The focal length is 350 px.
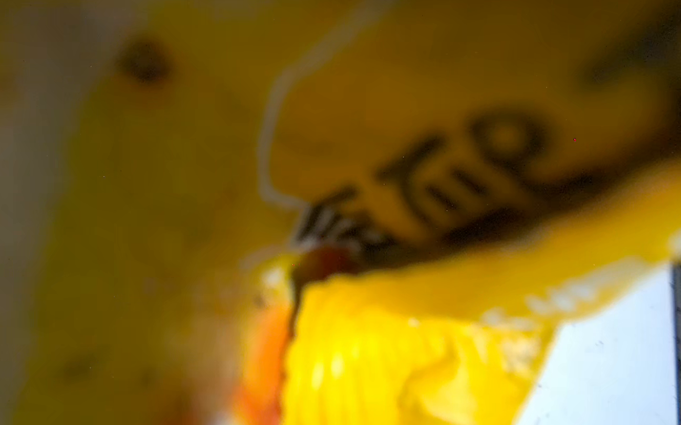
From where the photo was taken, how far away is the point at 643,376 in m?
0.220

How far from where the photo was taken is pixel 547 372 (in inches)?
7.88

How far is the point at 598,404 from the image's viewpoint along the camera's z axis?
205 millimetres

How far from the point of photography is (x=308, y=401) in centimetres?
6.4
